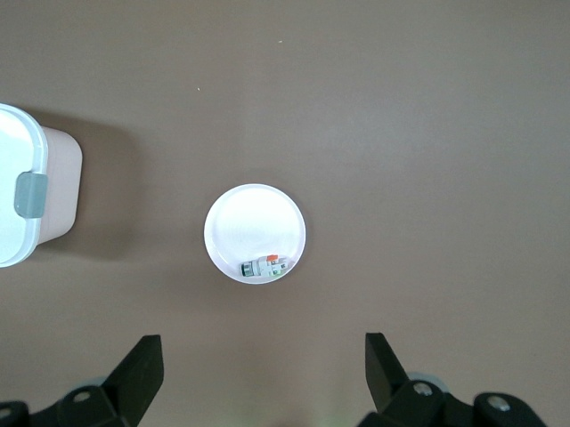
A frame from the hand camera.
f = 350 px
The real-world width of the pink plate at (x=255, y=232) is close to 186 mm.
